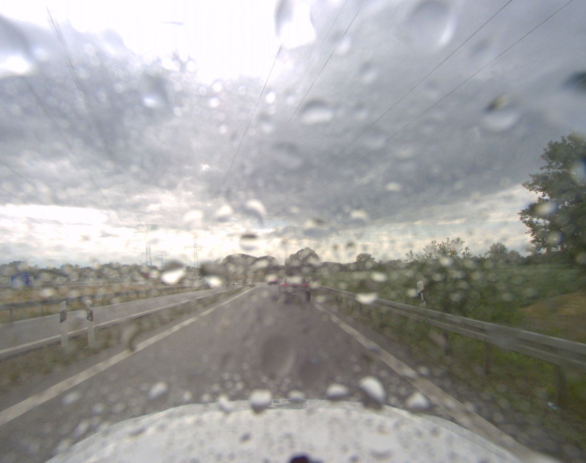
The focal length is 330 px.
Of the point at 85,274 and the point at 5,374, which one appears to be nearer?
the point at 5,374

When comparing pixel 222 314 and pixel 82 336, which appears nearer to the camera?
pixel 82 336

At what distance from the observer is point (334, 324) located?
10.1 metres

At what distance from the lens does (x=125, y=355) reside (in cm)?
607

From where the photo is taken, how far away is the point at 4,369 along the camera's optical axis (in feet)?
17.1

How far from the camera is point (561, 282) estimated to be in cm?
5730

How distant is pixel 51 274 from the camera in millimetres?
6869

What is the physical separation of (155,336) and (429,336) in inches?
257

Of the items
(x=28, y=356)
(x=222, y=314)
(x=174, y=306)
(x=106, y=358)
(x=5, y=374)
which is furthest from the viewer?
(x=174, y=306)

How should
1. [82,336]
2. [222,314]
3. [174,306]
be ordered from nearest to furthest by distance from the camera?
1. [82,336]
2. [222,314]
3. [174,306]

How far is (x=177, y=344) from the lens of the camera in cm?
704

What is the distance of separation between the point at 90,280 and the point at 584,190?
59.9m

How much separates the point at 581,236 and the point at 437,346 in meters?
53.2

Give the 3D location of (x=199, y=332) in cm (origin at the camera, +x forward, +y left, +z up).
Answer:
(867, 259, -273)

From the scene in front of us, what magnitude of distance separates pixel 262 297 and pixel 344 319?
22.7 feet

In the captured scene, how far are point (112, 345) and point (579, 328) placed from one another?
978 centimetres

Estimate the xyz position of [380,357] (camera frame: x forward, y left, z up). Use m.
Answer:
(5.88, -1.56, -2.26)

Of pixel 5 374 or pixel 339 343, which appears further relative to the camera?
pixel 339 343

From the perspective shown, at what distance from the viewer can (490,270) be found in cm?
1249

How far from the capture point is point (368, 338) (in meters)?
7.61

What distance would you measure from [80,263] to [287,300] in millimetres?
11570

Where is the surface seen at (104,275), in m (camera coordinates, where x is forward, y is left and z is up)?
(7.39, 4.38, -1.01)

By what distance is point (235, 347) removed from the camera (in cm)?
667
